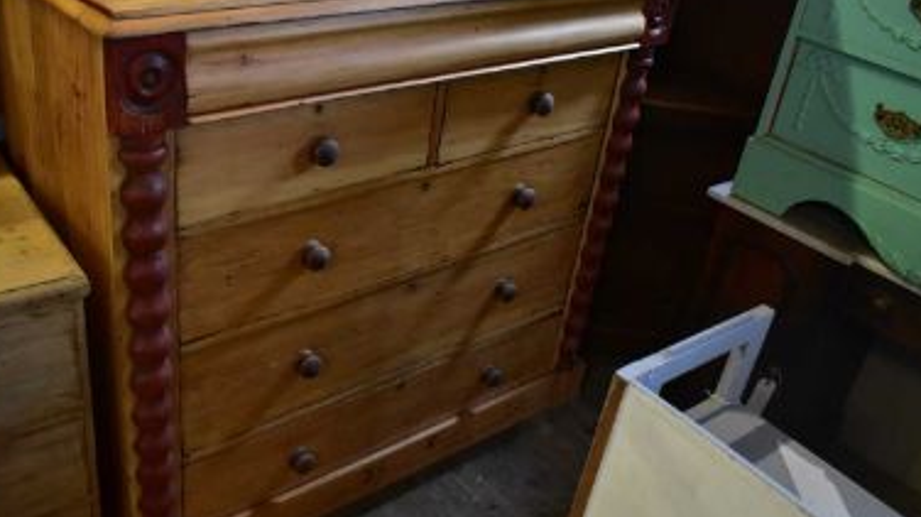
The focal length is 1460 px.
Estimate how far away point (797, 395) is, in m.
3.429
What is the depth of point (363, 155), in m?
2.796
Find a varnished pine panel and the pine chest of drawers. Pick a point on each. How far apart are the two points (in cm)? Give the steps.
Varnished pine panel: pixel (398, 45), depth ~ 268.9 cm
Pine chest of drawers: pixel (322, 199), depth ~ 278.1 cm
Gap across the image ~ 31.6 cm
Depth gap = 278.1 - 268.9 = 9.2 cm
Straight-line distance = sqrt(gap across the image**2 + depth gap**2) = sqrt(31.6**2 + 9.2**2) = 32.9 cm
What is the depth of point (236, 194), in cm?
265.3
